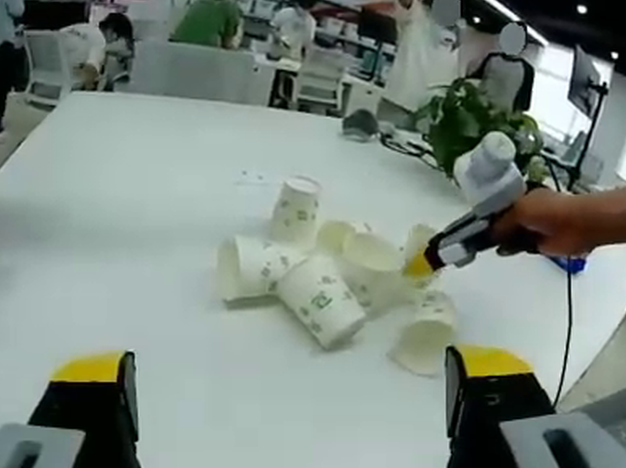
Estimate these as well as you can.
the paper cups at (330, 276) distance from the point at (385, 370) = 123 mm
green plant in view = yes
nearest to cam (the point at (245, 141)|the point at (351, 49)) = the point at (245, 141)
